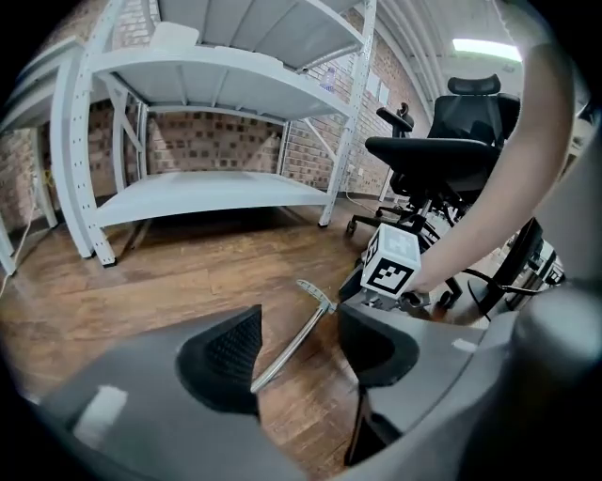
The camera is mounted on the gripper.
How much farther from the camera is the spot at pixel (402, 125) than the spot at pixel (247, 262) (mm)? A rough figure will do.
102 mm.

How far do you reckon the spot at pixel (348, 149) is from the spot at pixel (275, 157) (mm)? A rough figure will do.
637 mm.

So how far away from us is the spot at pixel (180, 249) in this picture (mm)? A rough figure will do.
398 mm.

